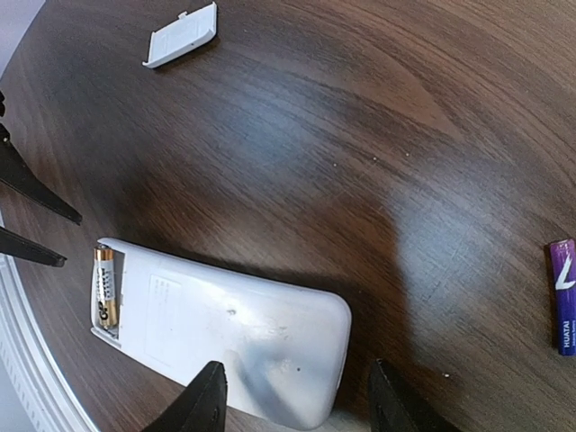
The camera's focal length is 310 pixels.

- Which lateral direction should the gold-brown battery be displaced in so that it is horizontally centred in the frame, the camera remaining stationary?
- right
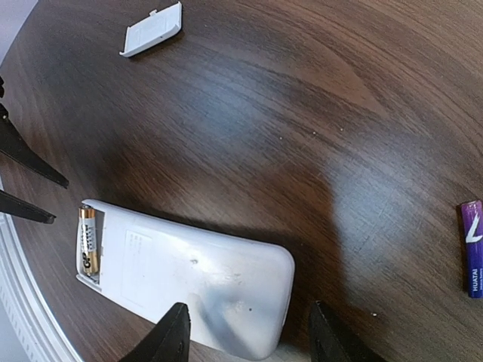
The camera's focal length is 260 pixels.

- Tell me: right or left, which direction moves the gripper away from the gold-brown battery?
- right
